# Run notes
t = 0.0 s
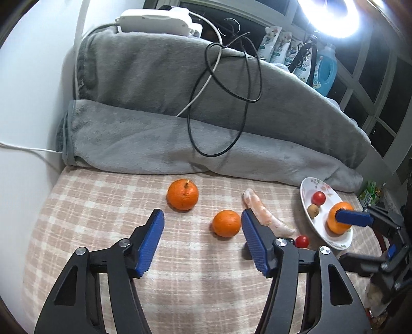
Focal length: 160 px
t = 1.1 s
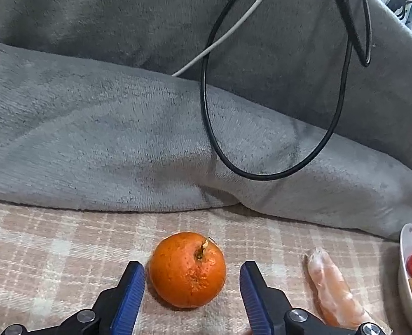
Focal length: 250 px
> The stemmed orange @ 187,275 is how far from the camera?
0.111 meters
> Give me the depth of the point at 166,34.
0.151 meters
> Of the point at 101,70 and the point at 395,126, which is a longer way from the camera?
The point at 395,126
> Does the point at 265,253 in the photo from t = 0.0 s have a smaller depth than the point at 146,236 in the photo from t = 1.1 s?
Yes
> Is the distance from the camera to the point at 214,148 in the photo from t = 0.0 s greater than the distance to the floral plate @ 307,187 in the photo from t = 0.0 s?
No
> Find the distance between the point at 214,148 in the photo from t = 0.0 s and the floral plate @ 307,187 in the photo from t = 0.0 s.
0.212 meters
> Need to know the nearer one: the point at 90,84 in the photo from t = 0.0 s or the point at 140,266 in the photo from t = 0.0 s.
The point at 140,266 in the photo from t = 0.0 s
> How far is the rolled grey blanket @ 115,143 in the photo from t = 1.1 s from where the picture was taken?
0.143 meters
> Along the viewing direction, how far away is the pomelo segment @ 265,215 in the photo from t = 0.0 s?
0.205 meters
